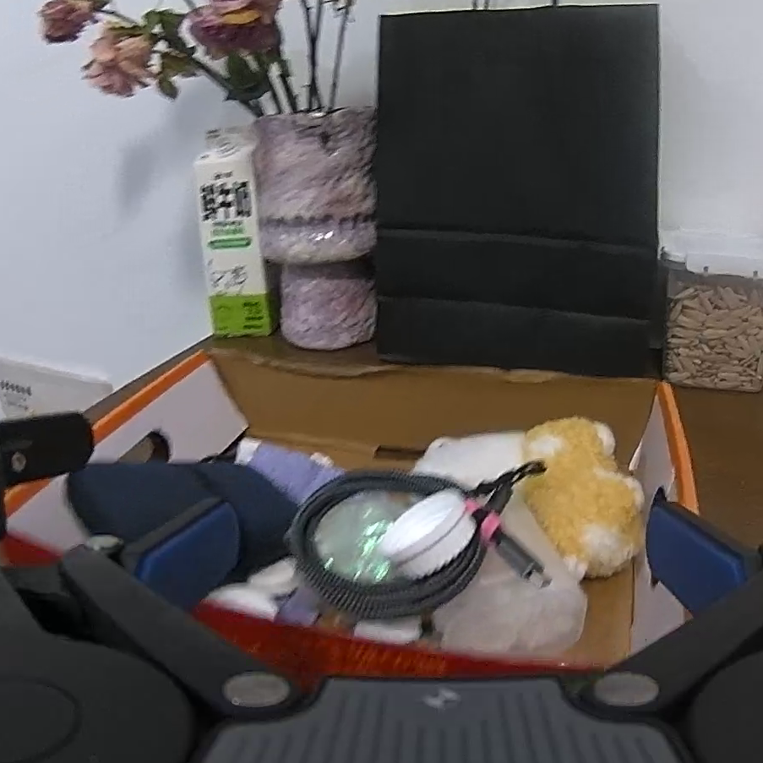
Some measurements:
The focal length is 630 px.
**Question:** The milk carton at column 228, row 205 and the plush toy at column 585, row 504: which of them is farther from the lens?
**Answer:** the milk carton

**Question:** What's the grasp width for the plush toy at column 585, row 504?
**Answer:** approx. 2.0 in

